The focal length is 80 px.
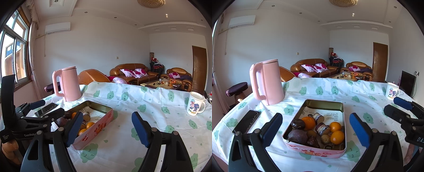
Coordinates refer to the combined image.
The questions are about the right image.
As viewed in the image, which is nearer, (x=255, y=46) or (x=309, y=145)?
(x=309, y=145)

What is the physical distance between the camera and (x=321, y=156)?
0.15 m

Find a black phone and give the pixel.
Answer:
(247, 121)

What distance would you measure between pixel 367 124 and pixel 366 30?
509.2 cm

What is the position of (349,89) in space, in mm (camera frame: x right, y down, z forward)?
(213, -7, 480)

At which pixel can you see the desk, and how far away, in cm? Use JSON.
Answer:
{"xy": [331, 92], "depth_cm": 47.1}

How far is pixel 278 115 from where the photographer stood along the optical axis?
93mm

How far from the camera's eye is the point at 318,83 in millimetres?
506

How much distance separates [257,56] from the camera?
1.67 m

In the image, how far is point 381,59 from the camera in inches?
118.45

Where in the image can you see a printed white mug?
(392, 92)

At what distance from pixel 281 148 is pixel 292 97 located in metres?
0.27

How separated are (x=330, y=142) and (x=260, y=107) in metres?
0.35

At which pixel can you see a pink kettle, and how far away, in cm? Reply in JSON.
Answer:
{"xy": [268, 82], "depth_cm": 32.8}

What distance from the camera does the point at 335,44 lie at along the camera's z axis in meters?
4.22

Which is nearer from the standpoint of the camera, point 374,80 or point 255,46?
point 255,46

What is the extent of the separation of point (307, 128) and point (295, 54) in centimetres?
300.3

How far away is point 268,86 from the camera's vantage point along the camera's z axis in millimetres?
332

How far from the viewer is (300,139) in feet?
0.52

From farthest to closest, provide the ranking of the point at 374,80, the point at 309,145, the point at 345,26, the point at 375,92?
the point at 374,80
the point at 345,26
the point at 375,92
the point at 309,145

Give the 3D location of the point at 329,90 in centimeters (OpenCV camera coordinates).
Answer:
(8.4, 0.0, 48.0)
